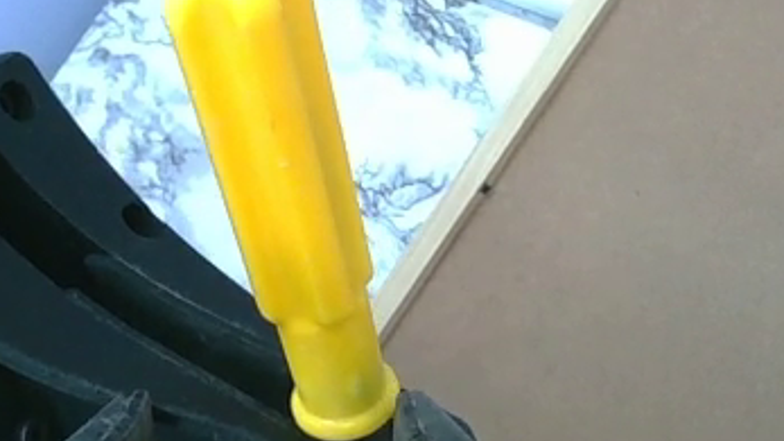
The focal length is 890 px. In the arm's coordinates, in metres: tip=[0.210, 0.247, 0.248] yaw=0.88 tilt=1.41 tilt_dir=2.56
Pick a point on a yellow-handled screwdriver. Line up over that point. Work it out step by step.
Yellow-handled screwdriver: pixel (238, 5)
Going straight down, the gripper lands at: (296, 422)
Error right in the image ≈ 0.034 m (measured in the arm's xy plane; from this camera angle, the point appears left of the landing spot)
Error up in the image ≈ 0.026 m
Image right, in the arm's axes = (cos(yaw), sin(yaw)) = (cos(0.88), sin(0.88)) = (0.637, 0.771)
Image up, in the arm's axes = (-sin(yaw), cos(yaw)) = (-0.771, 0.637)
Move = error right × image right + error up × image up = 0.034 × (0.637, 0.771) + 0.026 × (-0.771, 0.637) = (0.002, 0.043) m
Goal = tip + move = (0.210, 0.247) + (0.002, 0.043) = (0.212, 0.290) m
Length of the move = √(0.002² + 0.043²) = 0.043 m
Already lined up (within 0.02 m)? 0.043 ≥ 0.02, so no
